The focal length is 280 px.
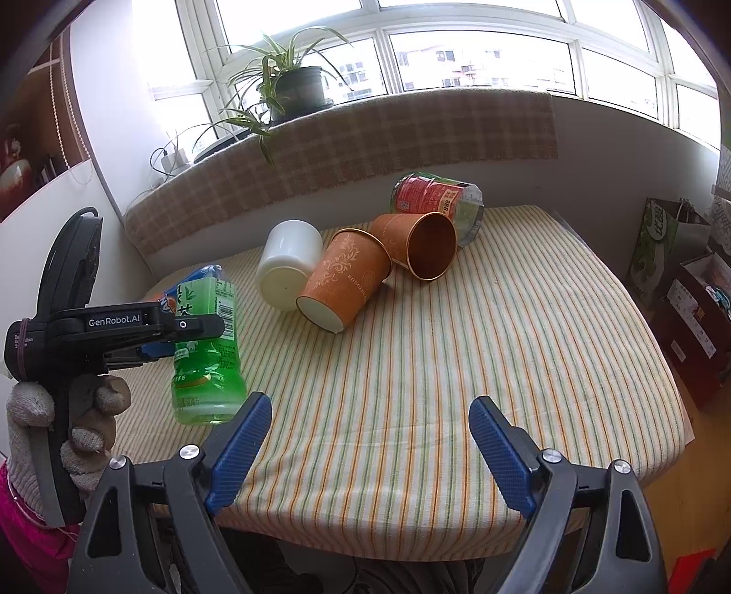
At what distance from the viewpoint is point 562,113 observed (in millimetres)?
296

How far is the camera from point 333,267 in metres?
0.25

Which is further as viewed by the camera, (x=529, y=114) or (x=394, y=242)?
(x=529, y=114)

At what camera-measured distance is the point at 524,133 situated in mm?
339

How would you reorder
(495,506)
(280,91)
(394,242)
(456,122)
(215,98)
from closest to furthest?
(495,506)
(394,242)
(456,122)
(280,91)
(215,98)

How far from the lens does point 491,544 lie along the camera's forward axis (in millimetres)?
128

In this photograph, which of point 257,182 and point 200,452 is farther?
point 257,182

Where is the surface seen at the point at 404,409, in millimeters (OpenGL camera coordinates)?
(27, -68, -200)

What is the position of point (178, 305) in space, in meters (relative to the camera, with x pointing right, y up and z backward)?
(-0.159, 0.010, -0.199)

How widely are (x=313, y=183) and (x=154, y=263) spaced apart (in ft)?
1.59

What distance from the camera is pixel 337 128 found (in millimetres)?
372

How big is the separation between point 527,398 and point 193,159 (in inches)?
37.45

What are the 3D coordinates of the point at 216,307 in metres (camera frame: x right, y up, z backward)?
(-0.125, 0.009, -0.209)

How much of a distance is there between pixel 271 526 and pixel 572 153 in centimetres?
66.1

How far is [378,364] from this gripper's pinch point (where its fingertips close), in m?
0.11

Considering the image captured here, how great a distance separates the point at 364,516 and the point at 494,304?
213mm

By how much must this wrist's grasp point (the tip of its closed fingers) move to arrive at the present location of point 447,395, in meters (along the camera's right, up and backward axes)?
(0.058, -0.021, -0.070)

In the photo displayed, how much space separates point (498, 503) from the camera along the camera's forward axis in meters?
0.13

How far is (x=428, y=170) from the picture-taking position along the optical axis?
0.42 metres

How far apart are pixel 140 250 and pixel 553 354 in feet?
2.75

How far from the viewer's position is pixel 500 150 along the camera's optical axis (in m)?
0.37

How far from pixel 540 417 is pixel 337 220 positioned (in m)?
0.44

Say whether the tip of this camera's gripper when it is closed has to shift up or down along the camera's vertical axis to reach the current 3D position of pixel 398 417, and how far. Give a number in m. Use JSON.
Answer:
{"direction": "down", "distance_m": 0.036}

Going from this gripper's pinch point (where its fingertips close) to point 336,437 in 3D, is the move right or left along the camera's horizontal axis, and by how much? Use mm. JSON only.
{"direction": "left", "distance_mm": 25}

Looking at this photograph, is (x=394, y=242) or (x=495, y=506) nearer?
(x=495, y=506)

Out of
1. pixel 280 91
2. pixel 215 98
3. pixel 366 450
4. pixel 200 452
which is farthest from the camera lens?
pixel 215 98

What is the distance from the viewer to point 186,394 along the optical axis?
0.18 m
